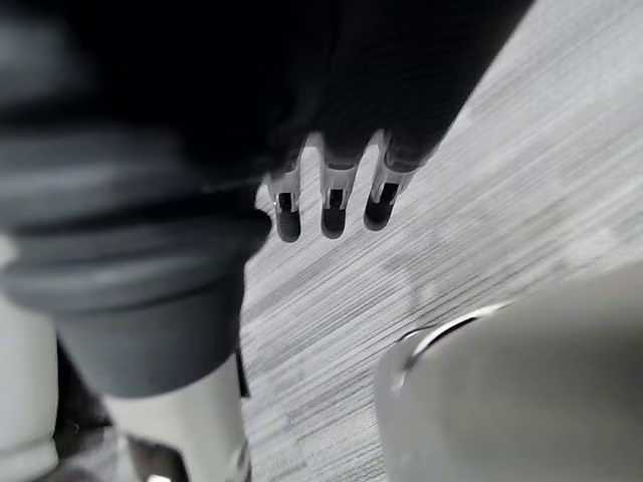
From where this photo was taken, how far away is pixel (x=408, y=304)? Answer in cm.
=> 52.0 cm.
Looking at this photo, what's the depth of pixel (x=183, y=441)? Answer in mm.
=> 61 mm.
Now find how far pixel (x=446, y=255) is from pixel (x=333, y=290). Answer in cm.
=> 21.1 cm.
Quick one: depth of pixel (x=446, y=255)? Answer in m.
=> 0.507 m.
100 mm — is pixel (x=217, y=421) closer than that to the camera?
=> Yes.
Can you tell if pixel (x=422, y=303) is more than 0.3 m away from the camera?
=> Yes.
